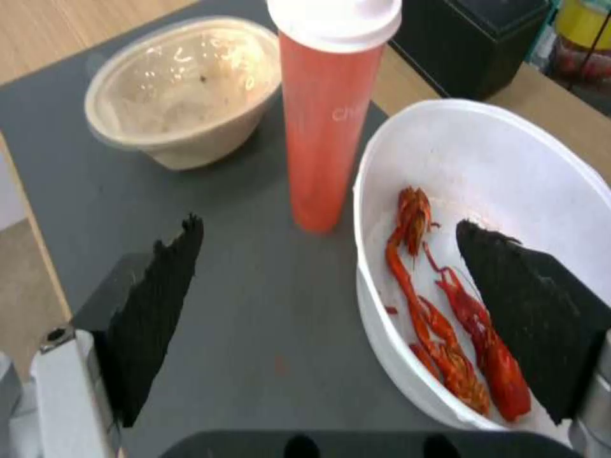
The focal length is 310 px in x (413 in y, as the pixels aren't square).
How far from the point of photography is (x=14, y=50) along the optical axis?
44.5cm

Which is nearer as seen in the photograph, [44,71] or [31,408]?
[31,408]

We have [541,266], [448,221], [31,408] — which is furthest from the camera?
[448,221]

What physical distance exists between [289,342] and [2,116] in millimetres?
417

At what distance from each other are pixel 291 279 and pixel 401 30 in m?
0.358

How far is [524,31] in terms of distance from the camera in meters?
0.409

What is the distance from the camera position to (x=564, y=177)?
29.2cm

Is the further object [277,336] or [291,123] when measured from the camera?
[277,336]

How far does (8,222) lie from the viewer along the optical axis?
1113mm

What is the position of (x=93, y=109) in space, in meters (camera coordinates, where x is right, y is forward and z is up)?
(-0.213, 0.303, 0.090)

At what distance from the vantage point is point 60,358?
2.53 inches

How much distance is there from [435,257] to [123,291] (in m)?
0.314

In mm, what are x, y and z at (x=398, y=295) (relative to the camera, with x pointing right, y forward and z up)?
(90, 308, -49)

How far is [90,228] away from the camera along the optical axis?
1.067 feet

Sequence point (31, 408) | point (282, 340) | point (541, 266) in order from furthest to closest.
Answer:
1. point (282, 340)
2. point (541, 266)
3. point (31, 408)

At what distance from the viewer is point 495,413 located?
0.261 metres

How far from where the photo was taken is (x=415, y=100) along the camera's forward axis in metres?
0.455

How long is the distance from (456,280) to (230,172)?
0.859 feet

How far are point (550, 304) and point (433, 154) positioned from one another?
27.2 cm

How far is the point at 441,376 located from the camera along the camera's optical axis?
0.268 meters

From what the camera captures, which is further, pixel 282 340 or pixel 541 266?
pixel 282 340

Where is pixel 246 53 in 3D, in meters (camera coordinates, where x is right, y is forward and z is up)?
(-0.076, 0.383, 0.164)

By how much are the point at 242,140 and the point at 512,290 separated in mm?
314
